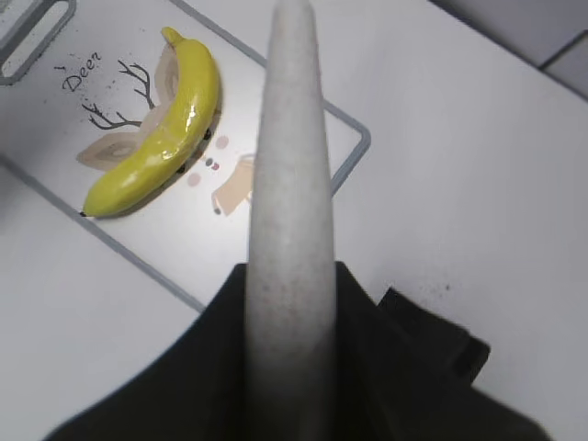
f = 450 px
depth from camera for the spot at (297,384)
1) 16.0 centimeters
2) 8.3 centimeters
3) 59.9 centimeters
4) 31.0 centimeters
2) 8.3 centimeters
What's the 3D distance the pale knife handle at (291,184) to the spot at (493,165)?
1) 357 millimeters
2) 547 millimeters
1) 357 millimeters
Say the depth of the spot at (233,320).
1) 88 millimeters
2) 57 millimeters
1) 88 millimeters
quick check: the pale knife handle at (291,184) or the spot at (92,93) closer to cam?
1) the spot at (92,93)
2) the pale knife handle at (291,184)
2) the pale knife handle at (291,184)
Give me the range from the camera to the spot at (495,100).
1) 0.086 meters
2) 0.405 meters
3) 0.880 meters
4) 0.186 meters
2) 0.405 meters
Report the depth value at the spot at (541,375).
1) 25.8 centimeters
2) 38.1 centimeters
2) 38.1 centimeters
